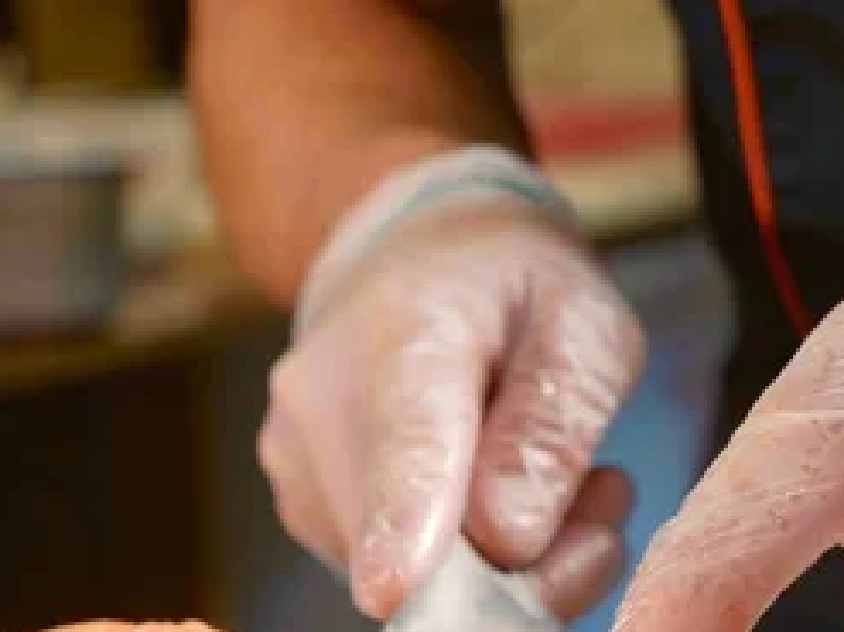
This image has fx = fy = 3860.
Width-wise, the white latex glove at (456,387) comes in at 9.4 centimeters.
